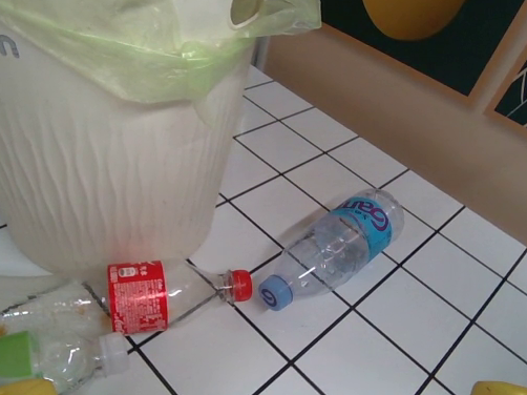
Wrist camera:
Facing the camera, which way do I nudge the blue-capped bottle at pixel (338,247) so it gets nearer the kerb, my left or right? left
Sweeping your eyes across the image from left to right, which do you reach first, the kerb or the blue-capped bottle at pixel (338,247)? the blue-capped bottle
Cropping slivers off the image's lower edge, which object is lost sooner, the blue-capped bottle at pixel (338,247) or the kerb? the blue-capped bottle
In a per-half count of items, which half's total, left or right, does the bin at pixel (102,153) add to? left
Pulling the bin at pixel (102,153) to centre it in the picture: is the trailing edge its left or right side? left
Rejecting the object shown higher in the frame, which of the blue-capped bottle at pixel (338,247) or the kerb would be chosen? the blue-capped bottle
